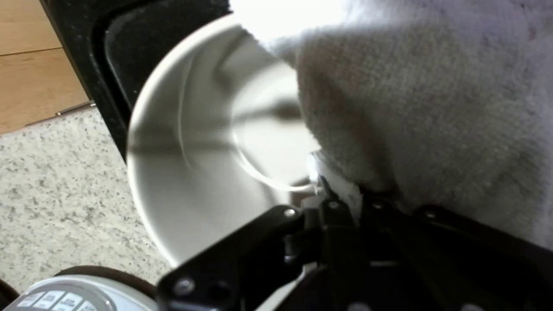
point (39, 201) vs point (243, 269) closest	point (243, 269)
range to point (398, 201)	14.8 centimeters
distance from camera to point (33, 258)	41.8 centimeters
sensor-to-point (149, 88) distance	12.5 centimeters
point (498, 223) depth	13.4 centimeters
